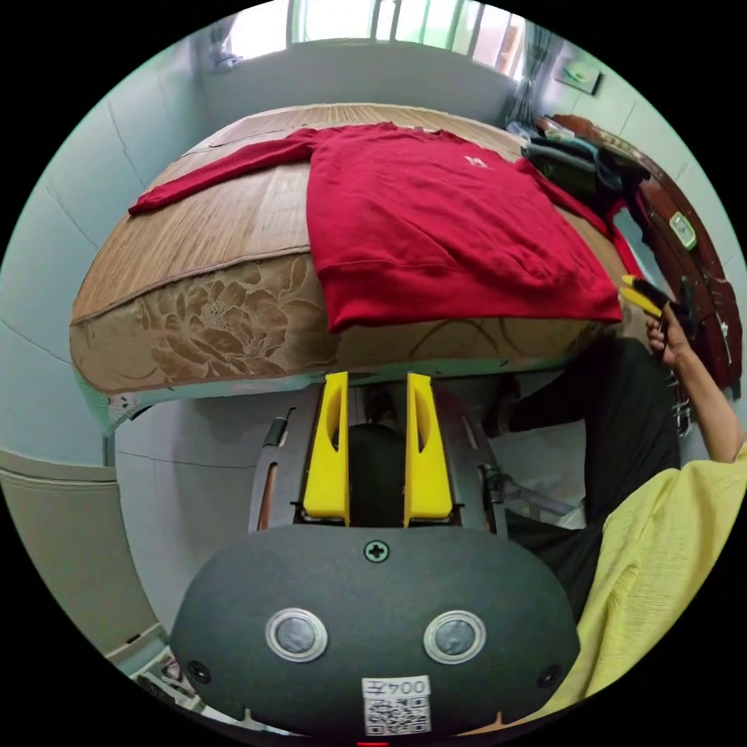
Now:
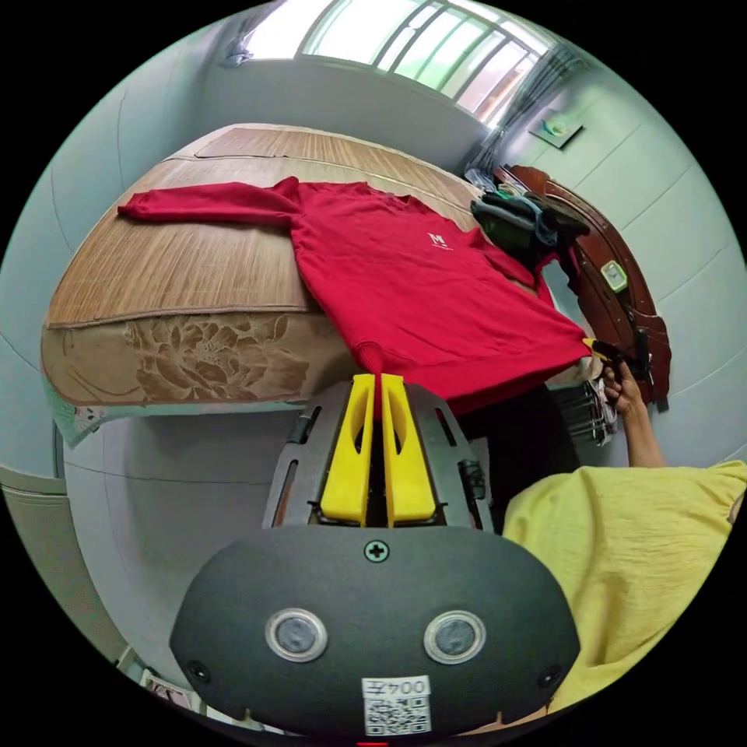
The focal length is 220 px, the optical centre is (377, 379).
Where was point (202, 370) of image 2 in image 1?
[213, 340]
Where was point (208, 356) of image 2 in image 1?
[215, 321]
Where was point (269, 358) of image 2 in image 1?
[288, 315]
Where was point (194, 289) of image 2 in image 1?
[201, 249]
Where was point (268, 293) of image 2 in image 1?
[283, 235]
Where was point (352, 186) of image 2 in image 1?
[377, 125]
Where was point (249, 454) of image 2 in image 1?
hidden
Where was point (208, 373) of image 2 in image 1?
[220, 342]
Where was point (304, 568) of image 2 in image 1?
on the gripper
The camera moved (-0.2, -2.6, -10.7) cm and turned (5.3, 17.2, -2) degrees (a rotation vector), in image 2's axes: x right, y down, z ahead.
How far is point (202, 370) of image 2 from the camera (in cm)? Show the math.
Same point in image 1: (213, 340)
Lens distortion: too large to triangulate
Depth by eye ≈ 27.3 cm
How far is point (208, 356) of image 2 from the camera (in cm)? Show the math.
Same point in image 1: (215, 321)
Lens distortion: too large to triangulate
Depth by eye ≈ 26.4 cm
